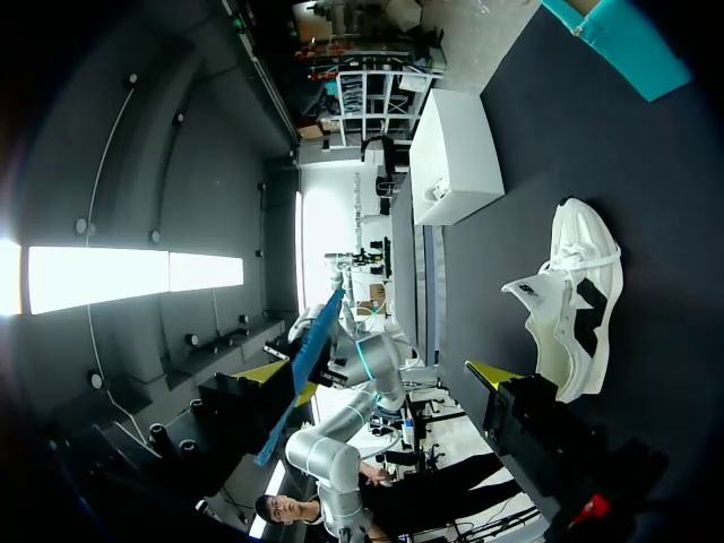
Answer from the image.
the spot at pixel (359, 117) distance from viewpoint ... 3.29 metres
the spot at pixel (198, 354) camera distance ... 2.32 metres
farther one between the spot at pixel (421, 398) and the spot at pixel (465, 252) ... the spot at pixel (421, 398)
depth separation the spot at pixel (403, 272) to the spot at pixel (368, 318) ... 2.45 metres
